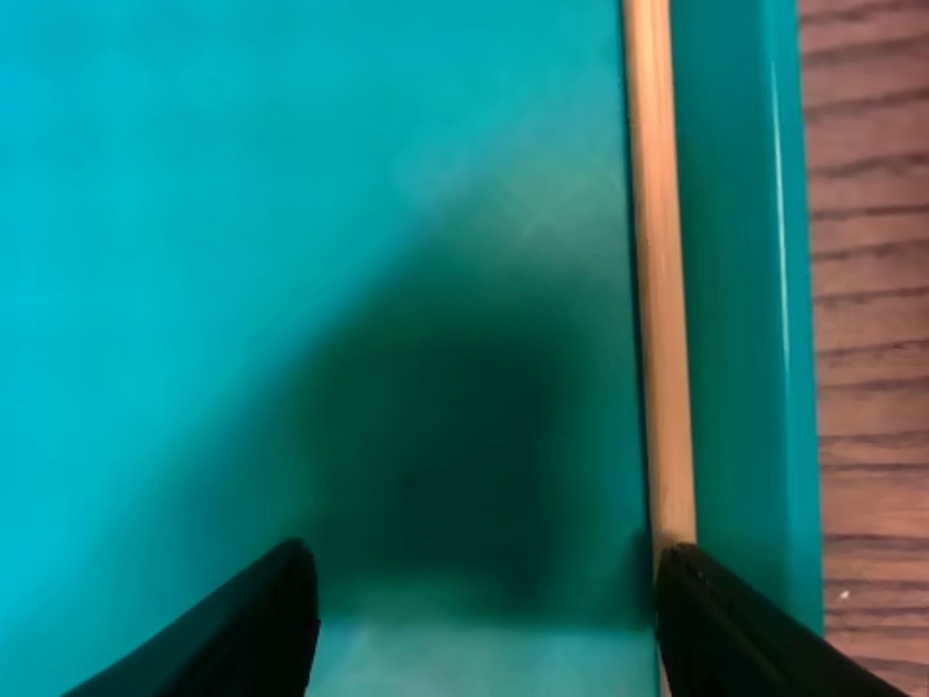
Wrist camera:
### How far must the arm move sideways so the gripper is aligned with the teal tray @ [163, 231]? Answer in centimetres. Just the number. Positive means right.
-5.6

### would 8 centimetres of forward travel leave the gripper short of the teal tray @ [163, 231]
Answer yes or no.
no

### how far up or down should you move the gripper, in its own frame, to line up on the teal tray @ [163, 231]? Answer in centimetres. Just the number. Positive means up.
4.4

